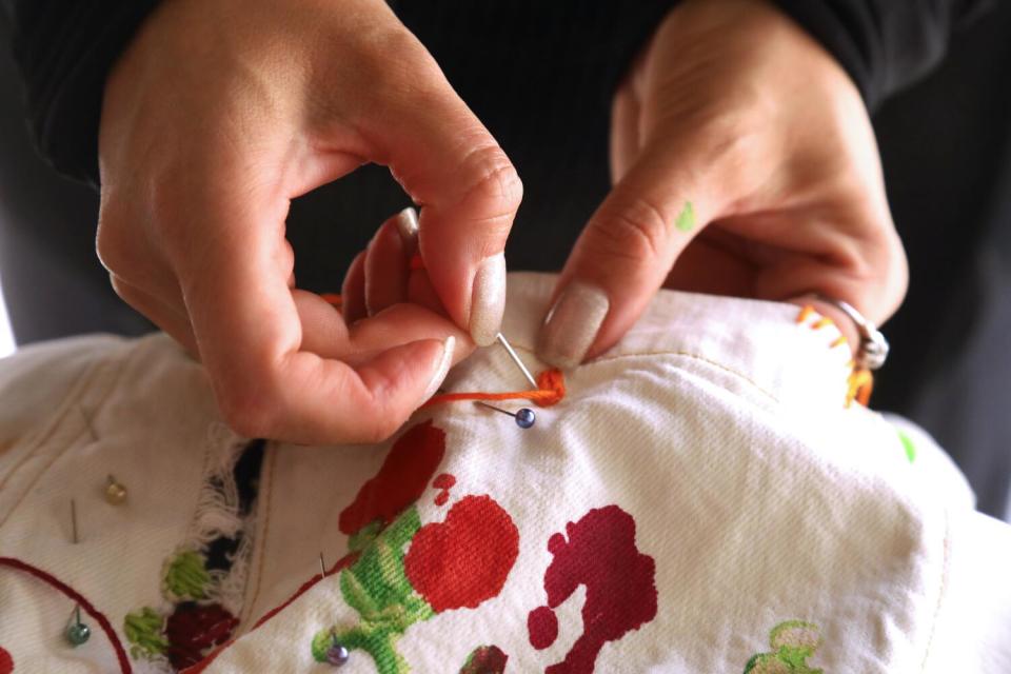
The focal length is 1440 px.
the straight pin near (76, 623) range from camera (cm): 21
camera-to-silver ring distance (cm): 27
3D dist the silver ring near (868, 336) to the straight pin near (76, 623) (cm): 15
